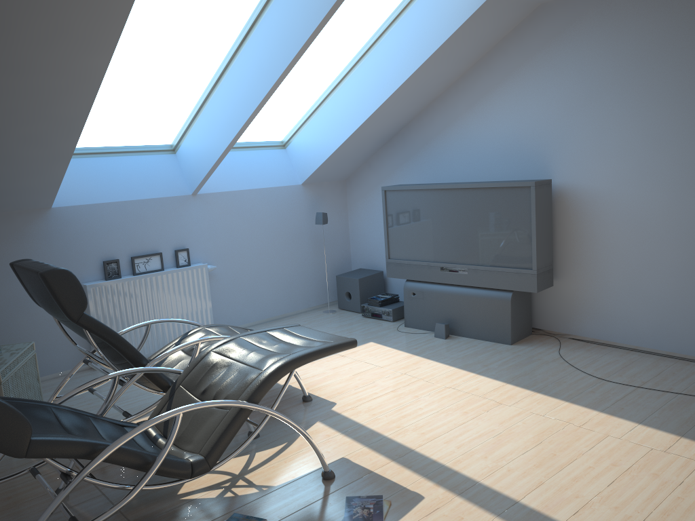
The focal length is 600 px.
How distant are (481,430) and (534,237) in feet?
6.50

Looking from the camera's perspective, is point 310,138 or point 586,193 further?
point 310,138

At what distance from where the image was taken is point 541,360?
4931 mm

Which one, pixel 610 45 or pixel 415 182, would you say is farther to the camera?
pixel 415 182

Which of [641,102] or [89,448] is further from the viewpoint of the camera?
[641,102]

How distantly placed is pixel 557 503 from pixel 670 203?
277 centimetres

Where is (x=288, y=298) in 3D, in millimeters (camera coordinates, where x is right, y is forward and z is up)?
(-681, 6984, -445)

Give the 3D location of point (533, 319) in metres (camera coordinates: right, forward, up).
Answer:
(1.77, 5.71, -0.56)

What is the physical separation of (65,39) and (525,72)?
3758 millimetres

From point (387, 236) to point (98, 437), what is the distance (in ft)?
12.8

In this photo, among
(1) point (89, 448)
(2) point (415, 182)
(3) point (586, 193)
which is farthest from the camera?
(2) point (415, 182)

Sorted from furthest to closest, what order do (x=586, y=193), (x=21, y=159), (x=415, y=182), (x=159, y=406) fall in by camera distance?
(x=415, y=182) → (x=586, y=193) → (x=21, y=159) → (x=159, y=406)

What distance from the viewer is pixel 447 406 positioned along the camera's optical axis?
13.6 ft

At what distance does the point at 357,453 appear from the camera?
141 inches

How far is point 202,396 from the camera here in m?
3.26

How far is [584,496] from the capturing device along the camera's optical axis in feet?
9.74

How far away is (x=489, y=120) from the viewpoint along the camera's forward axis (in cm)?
573

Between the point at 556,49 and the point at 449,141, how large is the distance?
54.3 inches

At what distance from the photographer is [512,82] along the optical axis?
18.0ft

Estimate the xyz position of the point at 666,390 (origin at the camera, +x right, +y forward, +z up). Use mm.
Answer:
(2208, 4162, -899)

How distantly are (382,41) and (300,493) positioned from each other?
4185 millimetres

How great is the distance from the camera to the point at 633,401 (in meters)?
4.01

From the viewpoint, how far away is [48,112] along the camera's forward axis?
4.01 m
